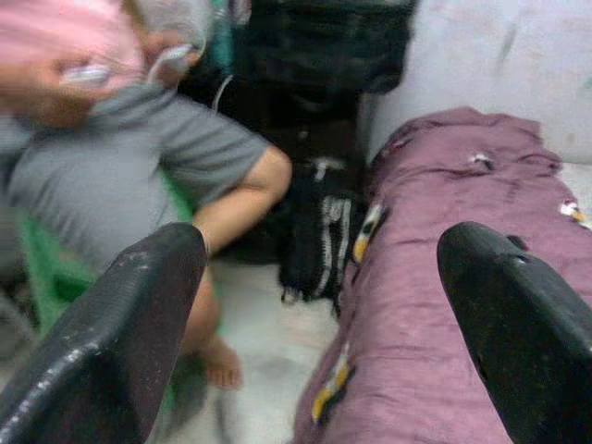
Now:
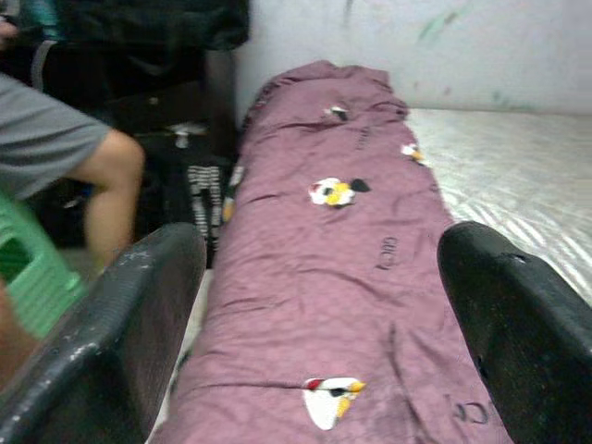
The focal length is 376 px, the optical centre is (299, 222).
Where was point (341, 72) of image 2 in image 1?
[487, 120]
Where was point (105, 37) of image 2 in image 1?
[275, 77]
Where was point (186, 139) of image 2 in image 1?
[324, 172]
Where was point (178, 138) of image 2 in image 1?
[318, 170]
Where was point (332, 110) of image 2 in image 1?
[477, 158]
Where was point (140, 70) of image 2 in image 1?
[297, 107]
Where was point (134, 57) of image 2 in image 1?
[296, 95]
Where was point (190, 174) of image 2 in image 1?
[323, 205]
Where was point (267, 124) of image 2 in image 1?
[408, 166]
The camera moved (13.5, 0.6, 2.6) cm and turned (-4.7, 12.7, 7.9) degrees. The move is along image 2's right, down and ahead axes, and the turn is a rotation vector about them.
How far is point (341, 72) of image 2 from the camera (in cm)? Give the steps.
In image 1: (487, 120)
Lens distortion: small
Corrected for the turn = (487, 120) rotated by (4.7, -12.7, -7.9) degrees = (379, 77)
Parallax in x = 379 - 341 = 38 px
Pixels from centre = 379 - 299 = 80 px
Depth = (focal length × move right - pixels from centre × move ahead) / parallax = (376 × 13.5 - 80 × 2.6) / 38 = (5076 - 208) / 38 = 4868 / 38 = 128.1 cm
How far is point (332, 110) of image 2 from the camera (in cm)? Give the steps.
In image 1: (477, 158)
Lens distortion: small
Corrected for the turn = (477, 158) rotated by (4.7, -12.7, -7.9) degrees = (374, 114)
Parallax in x = 374 - 332 = 42 px
Pixels from centre = 374 - 299 = 75 px
Depth = (focal length × move right - pixels from centre × move ahead) / parallax = (376 × 13.5 - 75 × 2.6) / 42 = (5076 - 195) / 42 = 4881 / 42 = 116.2 cm
